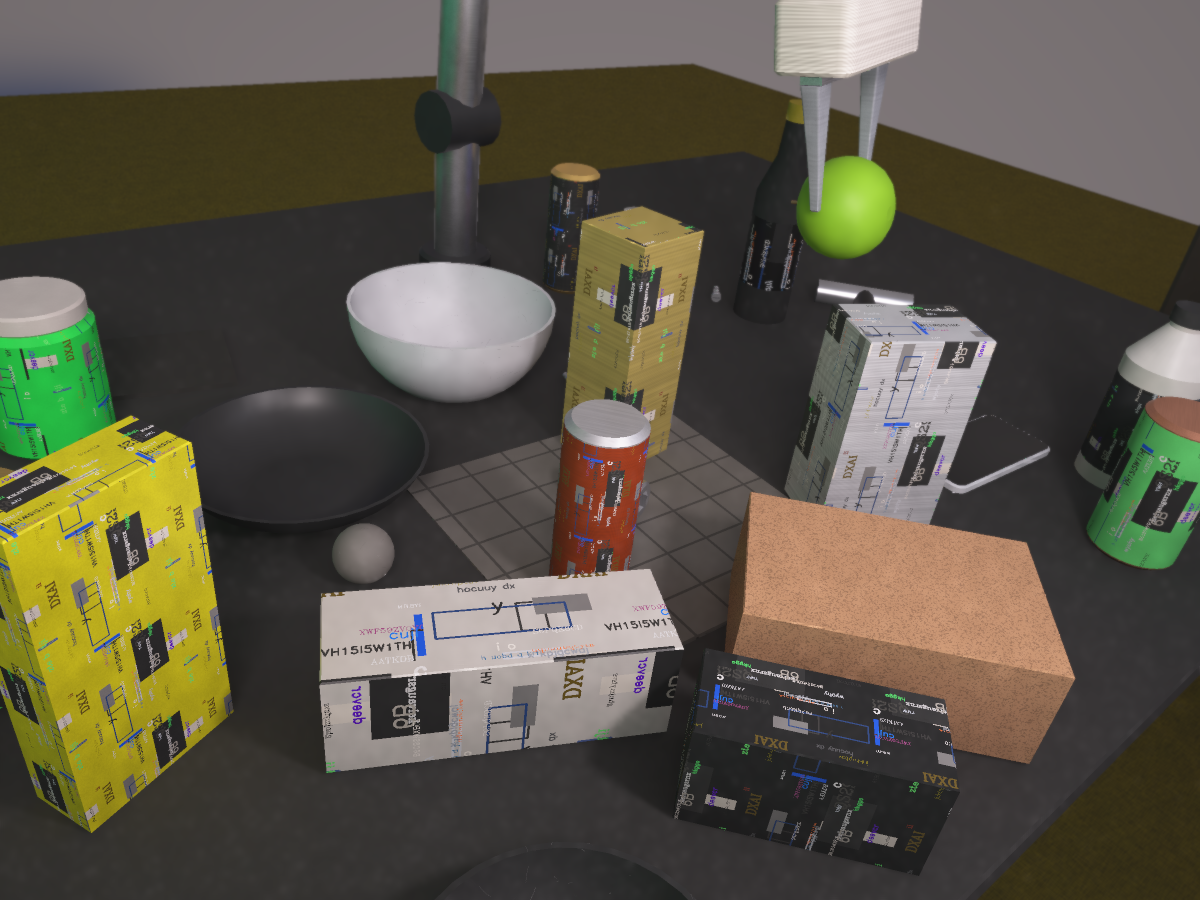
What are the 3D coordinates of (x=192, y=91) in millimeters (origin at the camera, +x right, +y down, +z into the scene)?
(-1948, -1714, 4447)

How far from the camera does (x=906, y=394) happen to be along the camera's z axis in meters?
0.652

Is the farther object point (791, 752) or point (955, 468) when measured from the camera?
point (955, 468)

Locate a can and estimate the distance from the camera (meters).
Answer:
[1152, 488], 0.686 meters

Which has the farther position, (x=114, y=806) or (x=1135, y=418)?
(x=1135, y=418)

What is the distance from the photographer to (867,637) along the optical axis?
51.5 centimetres

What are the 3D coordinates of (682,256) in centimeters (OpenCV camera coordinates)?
(6.0, -14.2, 68.2)

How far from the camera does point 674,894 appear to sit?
0.417 m

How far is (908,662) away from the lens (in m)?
0.519

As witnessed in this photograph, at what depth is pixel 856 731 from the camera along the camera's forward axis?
463 mm

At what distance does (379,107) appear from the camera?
14.975ft

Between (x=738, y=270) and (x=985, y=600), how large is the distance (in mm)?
693

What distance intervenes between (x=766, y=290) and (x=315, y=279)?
491 millimetres

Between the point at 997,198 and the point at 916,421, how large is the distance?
13.777 ft

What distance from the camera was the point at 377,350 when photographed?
75.8cm

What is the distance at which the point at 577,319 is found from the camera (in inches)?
28.20

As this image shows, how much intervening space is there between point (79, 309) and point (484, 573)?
345mm
